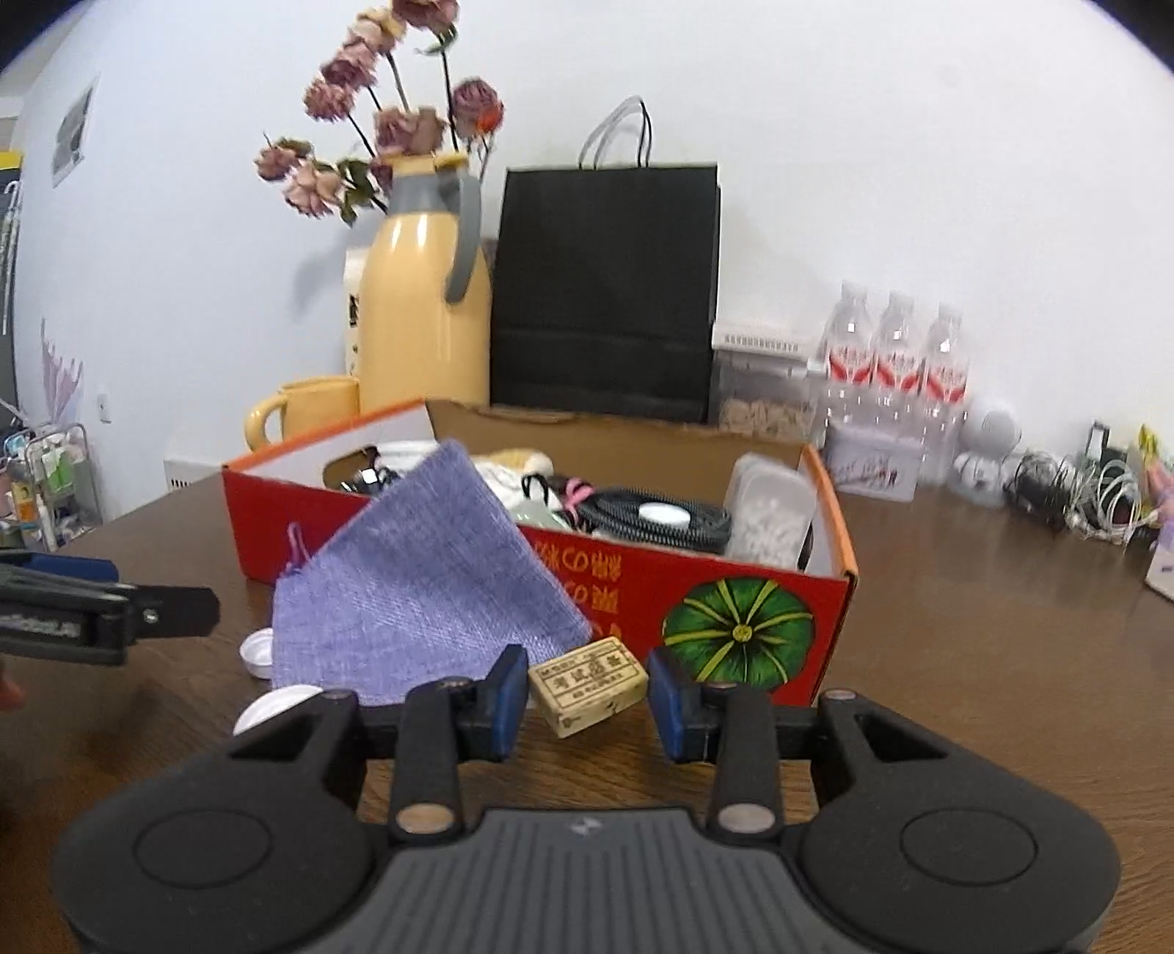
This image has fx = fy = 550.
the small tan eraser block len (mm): 30
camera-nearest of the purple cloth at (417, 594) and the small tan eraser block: small tan eraser block
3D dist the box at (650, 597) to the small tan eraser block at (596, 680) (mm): 69
